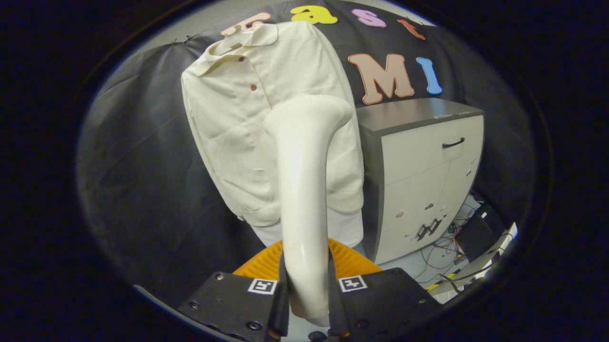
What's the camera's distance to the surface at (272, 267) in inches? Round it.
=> roughly 4 inches
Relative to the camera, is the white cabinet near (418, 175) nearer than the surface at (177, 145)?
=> yep
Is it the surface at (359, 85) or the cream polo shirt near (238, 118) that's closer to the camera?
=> the cream polo shirt near (238, 118)
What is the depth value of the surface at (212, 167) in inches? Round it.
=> roughly 14 inches
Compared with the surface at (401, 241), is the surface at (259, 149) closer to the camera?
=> yep
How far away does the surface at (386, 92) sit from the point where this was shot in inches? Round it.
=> roughly 21 inches
